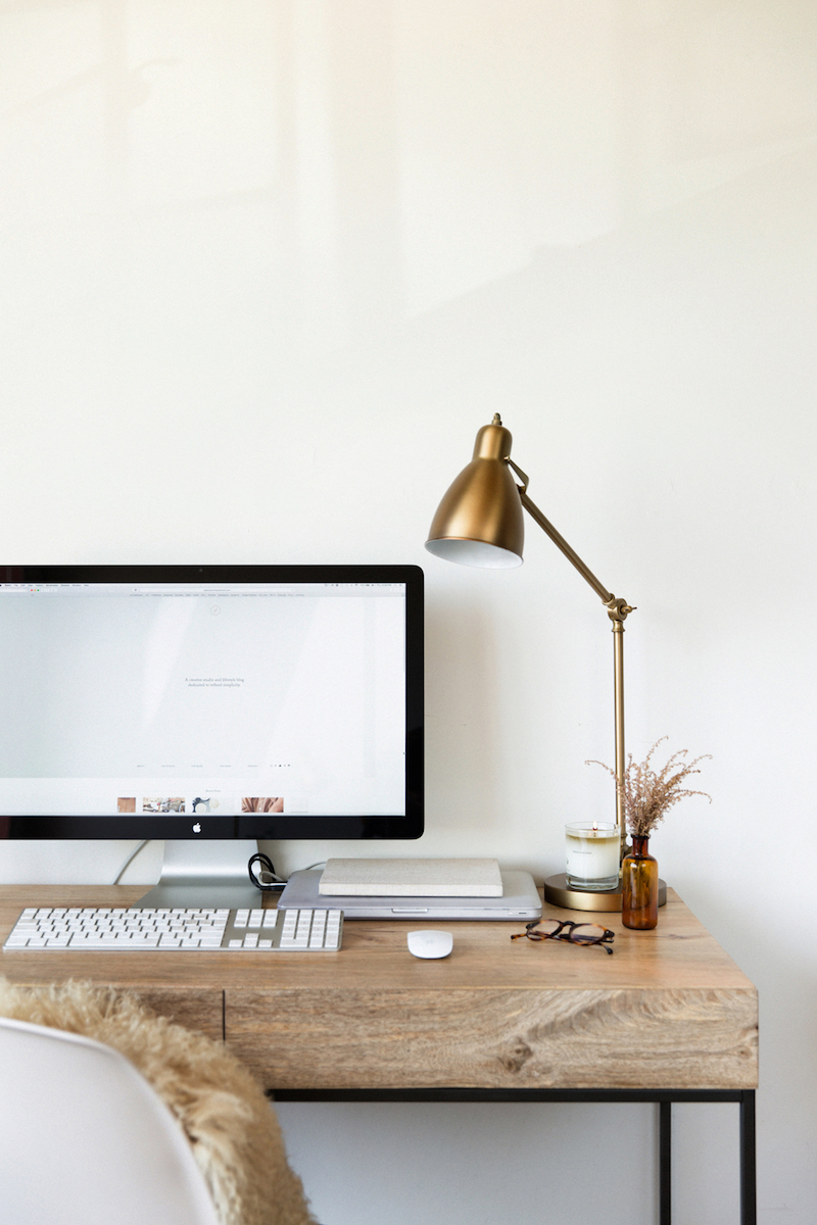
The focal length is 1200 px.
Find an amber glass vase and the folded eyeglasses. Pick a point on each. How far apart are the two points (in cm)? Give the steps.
Amber glass vase: at (639, 887), depth ≈ 154.8 cm
Folded eyeglasses: at (569, 932), depth ≈ 151.2 cm
Difference across the image ≈ 10.9 cm
Depth difference = 154.8 - 151.2 = 3.6 cm
Total distance = sqrt(difference across the image^2 + depth difference^2) = sqrt(10.9^2 + 3.6^2) = 11.5 cm
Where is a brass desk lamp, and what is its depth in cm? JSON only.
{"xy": [498, 545], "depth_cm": 154.0}
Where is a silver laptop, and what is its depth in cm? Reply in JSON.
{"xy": [416, 907], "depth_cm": 158.3}
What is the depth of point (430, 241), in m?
1.89
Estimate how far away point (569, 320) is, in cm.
187.2
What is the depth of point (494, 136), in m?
1.89
